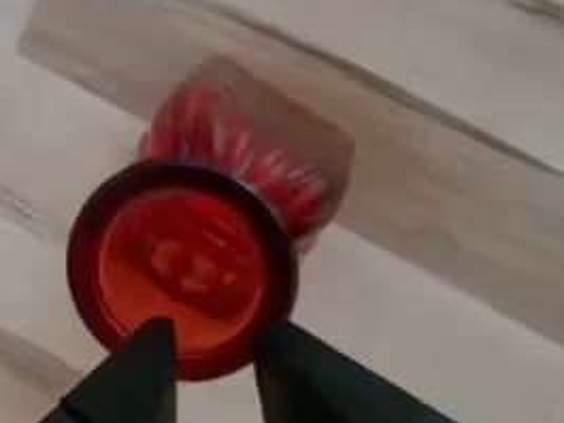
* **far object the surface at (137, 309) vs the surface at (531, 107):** the surface at (531, 107)
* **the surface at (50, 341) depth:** 226 mm
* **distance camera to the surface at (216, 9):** 203 mm
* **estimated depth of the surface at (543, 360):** 223 mm
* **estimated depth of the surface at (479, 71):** 205 mm
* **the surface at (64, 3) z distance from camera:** 203 mm
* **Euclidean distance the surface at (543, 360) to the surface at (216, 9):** 144 mm
